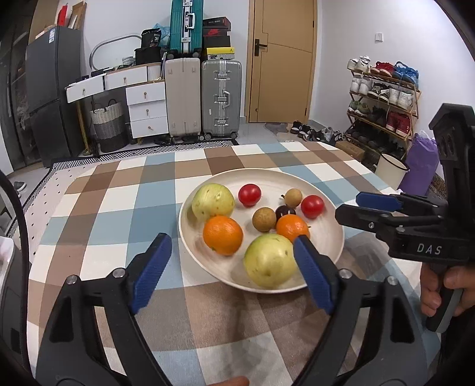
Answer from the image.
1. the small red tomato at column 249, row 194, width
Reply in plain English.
The physical width of the small red tomato at column 249, row 194 comes out to 30 millimeters.
